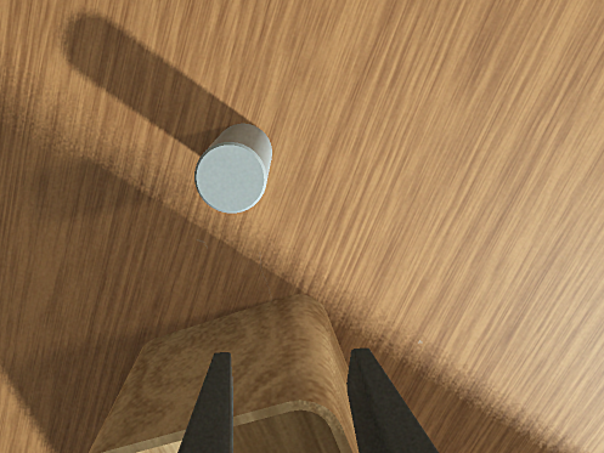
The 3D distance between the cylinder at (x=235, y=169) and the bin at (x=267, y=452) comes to 18 centimetres.
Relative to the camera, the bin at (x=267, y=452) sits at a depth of 28 centimetres.
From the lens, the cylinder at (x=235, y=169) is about 18 centimetres away.
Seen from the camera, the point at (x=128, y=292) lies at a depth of 25 centimetres.
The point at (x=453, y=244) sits 24 centimetres from the camera.
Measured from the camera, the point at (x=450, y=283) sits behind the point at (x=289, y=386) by 7 centimetres.
